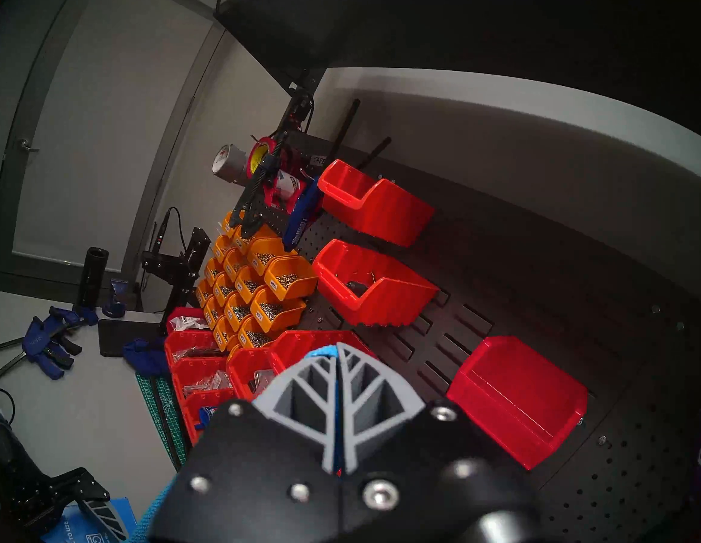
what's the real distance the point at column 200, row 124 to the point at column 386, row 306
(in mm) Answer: 1940mm
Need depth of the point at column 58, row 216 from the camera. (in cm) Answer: 165.6cm
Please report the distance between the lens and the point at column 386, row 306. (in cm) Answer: 37.2cm
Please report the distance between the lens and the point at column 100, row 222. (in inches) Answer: 73.4in
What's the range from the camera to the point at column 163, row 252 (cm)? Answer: 186.2cm
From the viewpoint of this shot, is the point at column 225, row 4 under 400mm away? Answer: nope
